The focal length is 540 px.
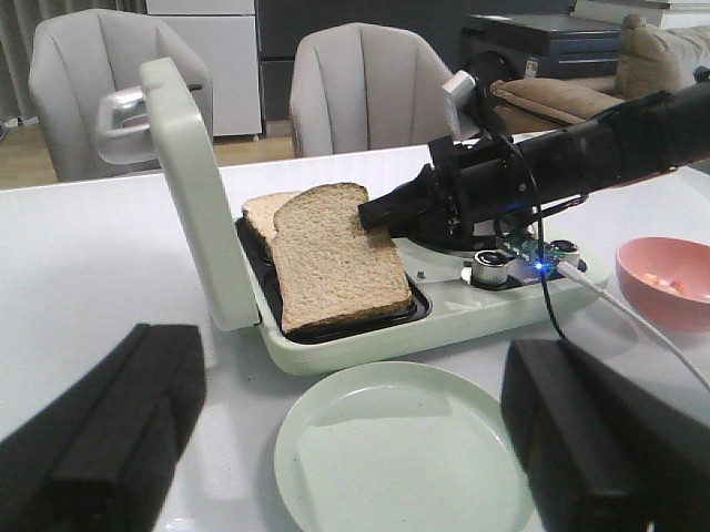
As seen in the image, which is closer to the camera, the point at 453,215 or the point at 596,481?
the point at 596,481

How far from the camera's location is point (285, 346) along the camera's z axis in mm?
422

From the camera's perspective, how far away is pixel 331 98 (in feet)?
4.634

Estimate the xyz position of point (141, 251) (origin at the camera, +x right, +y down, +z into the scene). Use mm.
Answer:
(-262, 12, 667)

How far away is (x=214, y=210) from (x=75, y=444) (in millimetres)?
275

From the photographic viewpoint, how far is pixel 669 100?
38.4cm

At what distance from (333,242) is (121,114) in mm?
199

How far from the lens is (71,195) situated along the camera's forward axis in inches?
31.78

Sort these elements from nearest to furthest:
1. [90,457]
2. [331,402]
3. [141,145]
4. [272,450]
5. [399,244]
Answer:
[90,457] < [141,145] < [272,450] < [331,402] < [399,244]

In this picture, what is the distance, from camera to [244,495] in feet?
1.223

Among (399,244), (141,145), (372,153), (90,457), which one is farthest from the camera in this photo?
(372,153)

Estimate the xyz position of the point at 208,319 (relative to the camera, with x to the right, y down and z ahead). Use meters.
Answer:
(-0.147, 0.078, 0.543)

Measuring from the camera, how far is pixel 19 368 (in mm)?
480

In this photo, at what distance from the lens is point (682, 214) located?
80.0cm

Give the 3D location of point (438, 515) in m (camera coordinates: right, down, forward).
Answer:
(0.054, 0.179, 0.357)

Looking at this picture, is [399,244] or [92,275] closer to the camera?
[399,244]

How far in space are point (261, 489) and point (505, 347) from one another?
259 millimetres

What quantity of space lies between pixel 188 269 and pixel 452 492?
39.1cm

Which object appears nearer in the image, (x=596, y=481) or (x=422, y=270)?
(x=596, y=481)

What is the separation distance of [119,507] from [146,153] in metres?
0.321

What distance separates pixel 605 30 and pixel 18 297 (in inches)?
85.43

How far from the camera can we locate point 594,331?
0.544 meters

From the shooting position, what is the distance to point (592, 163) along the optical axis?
403 mm
